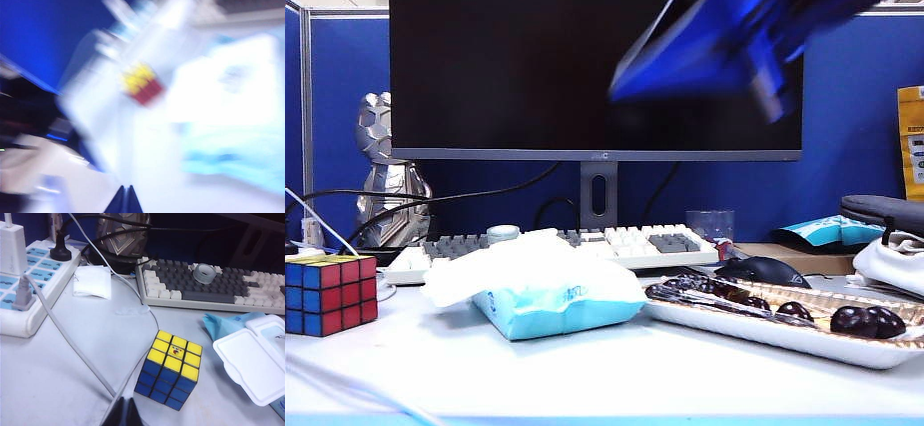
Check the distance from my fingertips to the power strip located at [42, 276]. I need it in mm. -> About 303 millimetres.
